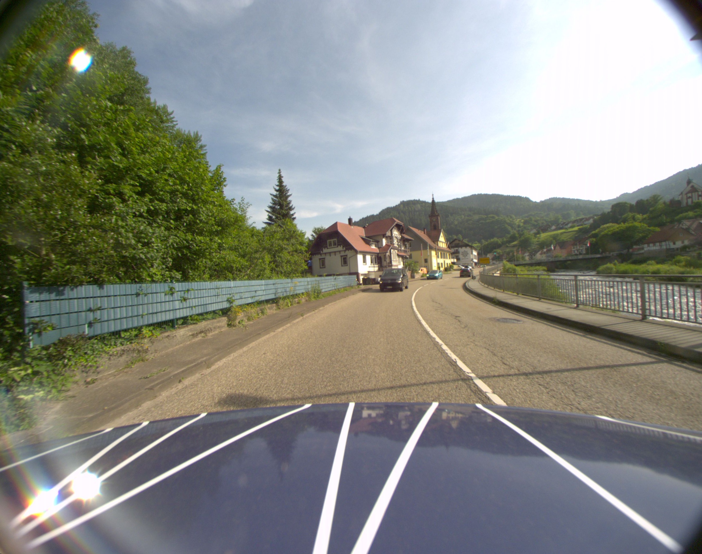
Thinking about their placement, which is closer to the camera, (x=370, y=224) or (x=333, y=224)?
(x=333, y=224)

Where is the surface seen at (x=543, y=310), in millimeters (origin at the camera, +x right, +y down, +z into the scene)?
(7352, 1188, 9481)

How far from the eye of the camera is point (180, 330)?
5.73 m

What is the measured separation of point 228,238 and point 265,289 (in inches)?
96.2

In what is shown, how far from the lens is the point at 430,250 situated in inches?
2628

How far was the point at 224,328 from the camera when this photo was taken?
6.94 meters

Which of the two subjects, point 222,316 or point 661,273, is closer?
point 222,316

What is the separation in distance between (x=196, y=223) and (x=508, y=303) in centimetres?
1290

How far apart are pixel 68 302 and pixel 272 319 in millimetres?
5739

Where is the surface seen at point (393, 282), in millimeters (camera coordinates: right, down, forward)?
(3483, 210, 20906)

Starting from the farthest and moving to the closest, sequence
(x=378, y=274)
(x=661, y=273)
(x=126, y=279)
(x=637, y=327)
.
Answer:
(x=661, y=273) > (x=378, y=274) > (x=637, y=327) > (x=126, y=279)

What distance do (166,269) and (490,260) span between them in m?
25.4

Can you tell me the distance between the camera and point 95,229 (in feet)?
12.7

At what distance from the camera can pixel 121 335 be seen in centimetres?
426

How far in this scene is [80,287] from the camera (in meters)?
3.55

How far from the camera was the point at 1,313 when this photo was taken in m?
3.03

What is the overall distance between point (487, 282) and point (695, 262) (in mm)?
69793

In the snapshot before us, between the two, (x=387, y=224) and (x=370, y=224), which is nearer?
(x=387, y=224)

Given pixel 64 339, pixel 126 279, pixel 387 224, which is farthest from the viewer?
pixel 387 224

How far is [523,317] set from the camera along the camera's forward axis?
9.41 meters

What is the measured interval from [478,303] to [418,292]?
642cm

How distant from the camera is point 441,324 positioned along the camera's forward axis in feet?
26.7

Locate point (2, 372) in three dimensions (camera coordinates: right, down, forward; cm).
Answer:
(-424, 112, 299)
